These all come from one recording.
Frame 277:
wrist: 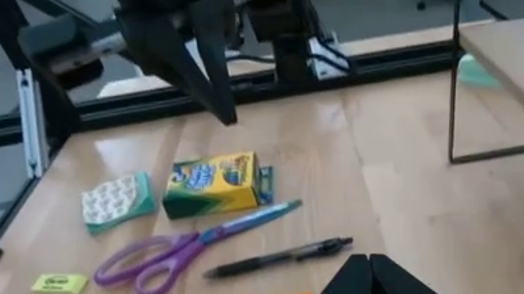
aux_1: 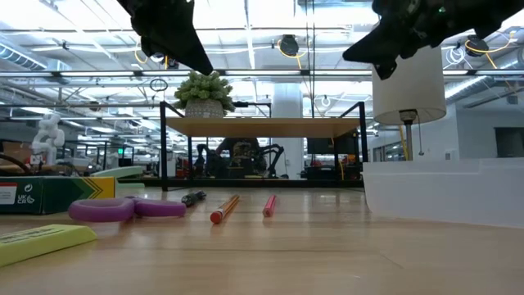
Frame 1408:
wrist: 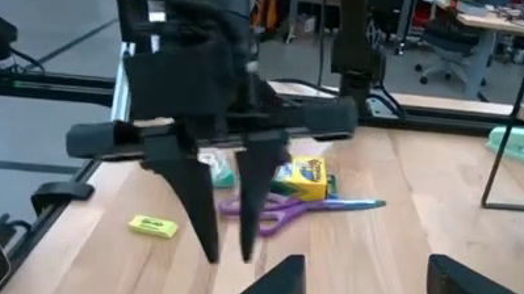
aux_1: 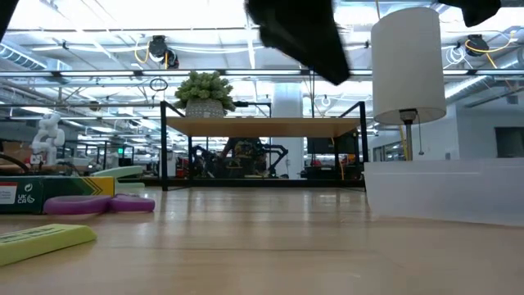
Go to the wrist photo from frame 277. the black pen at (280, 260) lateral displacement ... left 5.2 cm
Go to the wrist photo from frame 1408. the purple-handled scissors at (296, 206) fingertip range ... 40.5 cm
